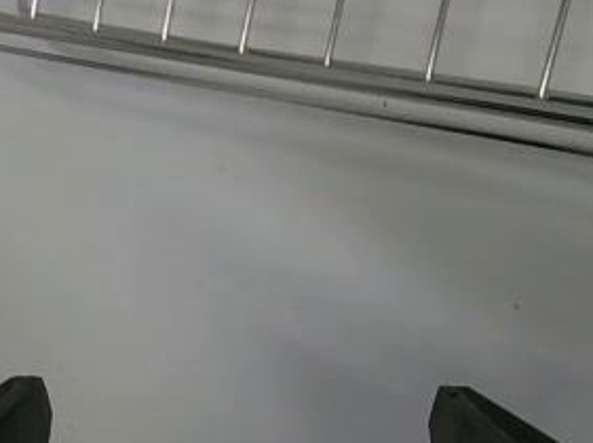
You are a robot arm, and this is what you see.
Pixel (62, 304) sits 31.5 centimeters from the camera.
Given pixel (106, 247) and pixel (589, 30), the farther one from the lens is pixel (106, 247).
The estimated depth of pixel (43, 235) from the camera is 32.1 centimeters.
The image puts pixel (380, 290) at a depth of 24.7 centimeters.
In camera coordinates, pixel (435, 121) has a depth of 24.1 centimeters.
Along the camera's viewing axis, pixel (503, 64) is 23.1 centimeters out.
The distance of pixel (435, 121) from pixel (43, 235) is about 16.4 centimeters.
